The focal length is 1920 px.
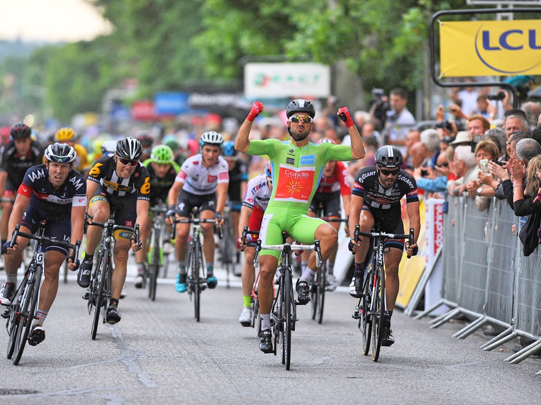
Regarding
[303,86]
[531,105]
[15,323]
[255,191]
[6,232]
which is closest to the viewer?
[15,323]

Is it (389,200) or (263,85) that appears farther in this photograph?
(263,85)

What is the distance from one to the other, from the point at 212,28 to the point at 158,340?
198 feet

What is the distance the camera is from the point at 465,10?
73.8ft

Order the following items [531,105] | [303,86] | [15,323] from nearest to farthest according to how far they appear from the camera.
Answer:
[15,323] → [531,105] → [303,86]

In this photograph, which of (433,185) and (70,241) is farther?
(433,185)

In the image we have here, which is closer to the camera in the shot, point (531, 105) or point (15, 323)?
point (15, 323)

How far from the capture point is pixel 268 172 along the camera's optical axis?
20469 mm

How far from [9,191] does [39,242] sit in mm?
12831

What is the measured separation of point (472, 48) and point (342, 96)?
113 feet

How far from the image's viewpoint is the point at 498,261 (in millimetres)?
19915

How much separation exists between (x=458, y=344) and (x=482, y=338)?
114cm

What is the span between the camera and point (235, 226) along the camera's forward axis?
1279 inches

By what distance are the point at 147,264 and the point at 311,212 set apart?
165 inches

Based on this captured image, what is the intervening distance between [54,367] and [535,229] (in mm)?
4747

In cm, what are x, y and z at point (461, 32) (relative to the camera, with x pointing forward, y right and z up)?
(2493, 248, 220)

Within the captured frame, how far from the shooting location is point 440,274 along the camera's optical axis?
80.4 ft

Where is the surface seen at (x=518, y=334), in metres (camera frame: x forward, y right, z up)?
(18.29, 2.36, -1.25)

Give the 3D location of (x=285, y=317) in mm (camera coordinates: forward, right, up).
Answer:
(16016, 125, -962)

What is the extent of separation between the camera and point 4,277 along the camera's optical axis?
99.7 ft

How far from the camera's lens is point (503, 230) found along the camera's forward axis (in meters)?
19.8

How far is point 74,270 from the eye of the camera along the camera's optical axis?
16759 millimetres

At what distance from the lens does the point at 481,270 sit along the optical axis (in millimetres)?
20962
